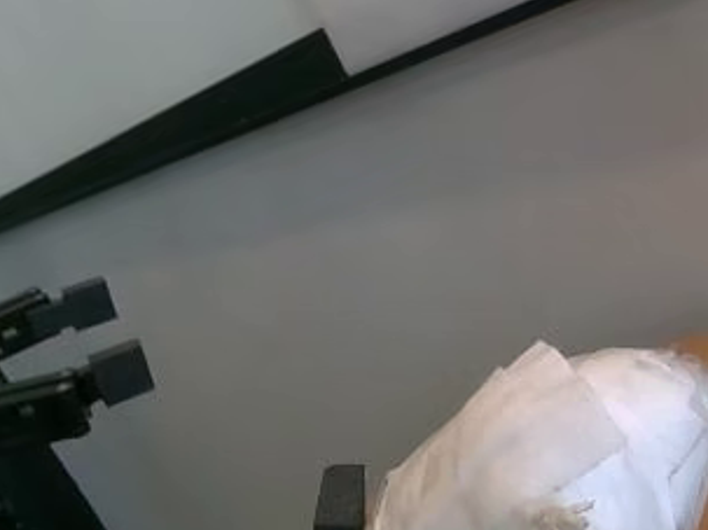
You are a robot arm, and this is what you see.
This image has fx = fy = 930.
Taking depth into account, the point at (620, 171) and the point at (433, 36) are 17 cm apart.
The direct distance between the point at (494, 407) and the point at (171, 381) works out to 144 cm.
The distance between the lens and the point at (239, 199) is 104 cm.
